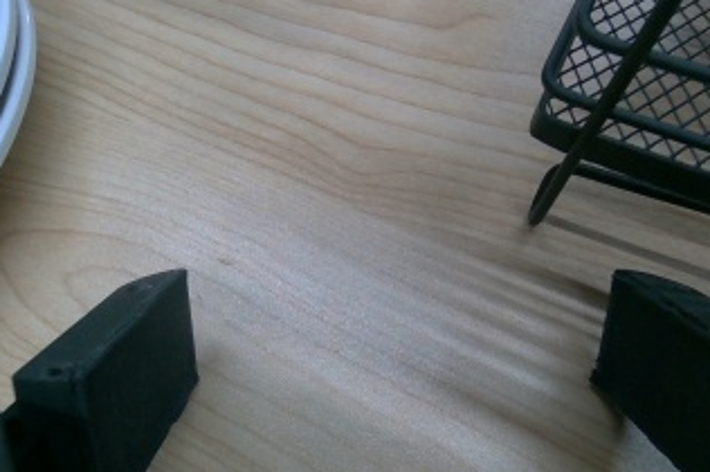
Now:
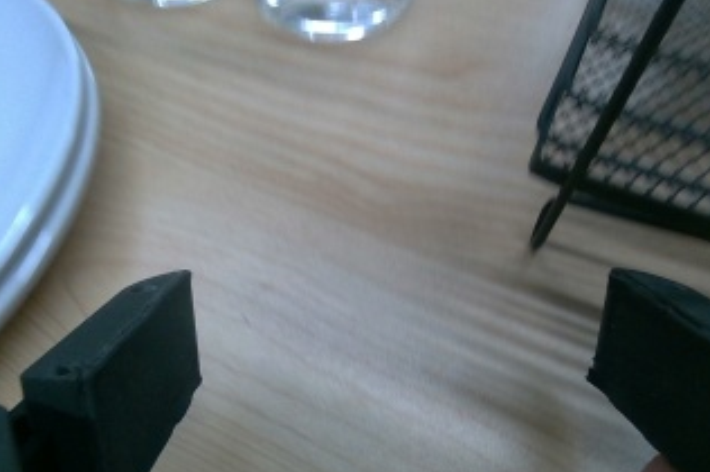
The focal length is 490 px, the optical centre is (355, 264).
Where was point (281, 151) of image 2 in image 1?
[250, 108]
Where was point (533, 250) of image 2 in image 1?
[531, 226]
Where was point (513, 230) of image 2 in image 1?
[509, 203]
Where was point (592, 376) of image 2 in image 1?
[595, 377]
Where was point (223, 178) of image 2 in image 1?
[182, 137]
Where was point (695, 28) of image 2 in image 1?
out of view
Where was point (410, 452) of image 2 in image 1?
[381, 457]
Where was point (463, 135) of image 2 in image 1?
[457, 94]
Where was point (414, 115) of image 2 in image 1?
[402, 72]
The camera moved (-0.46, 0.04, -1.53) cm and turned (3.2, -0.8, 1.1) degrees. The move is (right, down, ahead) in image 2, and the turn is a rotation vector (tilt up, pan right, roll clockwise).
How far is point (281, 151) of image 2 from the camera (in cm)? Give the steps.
In image 1: (250, 108)
Lens distortion: small
With the camera's turn undone = (250, 108) rotated by (-3.2, 0.8, -1.1) degrees = (256, 140)
Disparity in x = 256 - 281 = -25 px
Pixels from centre = 256 - 355 = -99 px
Depth = (focal length * move right - pixels from centre * move ahead) / disparity = (490 * (-0.46) - (-99) * (-1.53)) / (-25) = (-225.4 - 151.47) / (-25) = -376.87 / (-25) = 15.1 cm
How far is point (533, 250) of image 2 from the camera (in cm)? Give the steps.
In image 1: (531, 226)
Lens distortion: small
With the camera's turn undone = (531, 226) rotated by (-3.2, 0.8, -1.1) degrees = (538, 250)
Disparity in x = 538 - 533 = 5 px, too small to triangulate
Estimated depth ~ 13.3 cm
